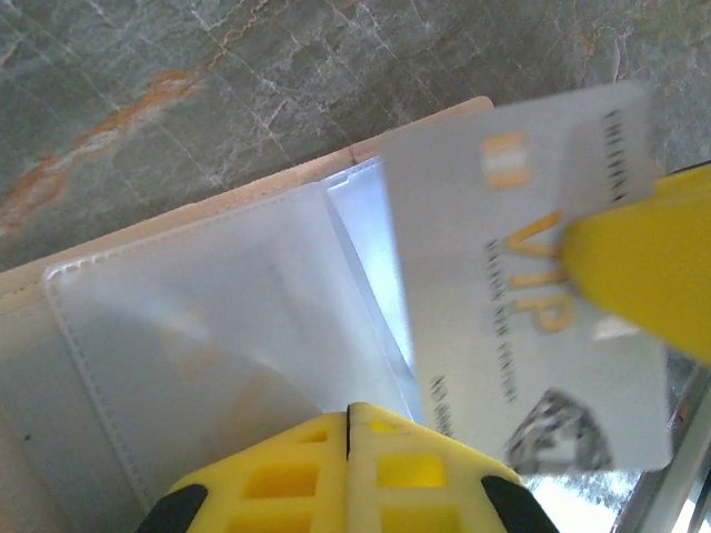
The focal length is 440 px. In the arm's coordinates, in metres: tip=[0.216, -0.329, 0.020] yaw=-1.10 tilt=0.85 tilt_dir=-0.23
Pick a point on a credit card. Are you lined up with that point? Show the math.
Credit card: at (500, 278)
Where the gripper would land if it went straight down: (335, 423)
Offset right in the image ≈ 0.024 m
Offset up in the image ≈ 0.032 m
Image right, in the arm's axes = (cos(yaw), sin(yaw)) = (cos(-1.10), sin(-1.10)) = (0.454, -0.891)
Image up, in the arm's axes = (-sin(yaw), cos(yaw)) = (0.891, 0.454)
Move = offset right · image right + offset up · image up = 0.024 · (0.454, -0.891) + 0.032 · (0.891, 0.454) = (0.039, -0.007) m
New position = tip + move = (0.216, -0.329) + (0.039, -0.007) = (0.255, -0.336) m
Distance to move = √(0.039² + (-0.007)²) = 0.040 m
Lined up (within 0.02 m)? 0.040 ≥ 0.02, so no
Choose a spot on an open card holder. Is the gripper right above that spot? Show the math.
Open card holder: at (167, 322)
Where the gripper would land if it went straight down: (335, 423)
Offset right in the image ≈ -0.038 m
Offset up in the image ≈ 0.023 m
Image right, in the arm's axes = (cos(yaw), sin(yaw)) = (cos(-1.10), sin(-1.10)) = (0.454, -0.891)
Image up, in the arm's axes = (-sin(yaw), cos(yaw)) = (0.891, 0.454)
Move = offset right · image right + offset up · image up = -0.038 · (0.454, -0.891) + 0.023 · (0.891, 0.454) = (0.003, 0.044) m
New position = tip + move = (0.216, -0.329) + (0.003, 0.044) = (0.219, -0.285) m
Distance to move = √(0.003² + 0.044²) = 0.044 m
Lined up (within 0.02 m)? 0.044 ≥ 0.02, so no
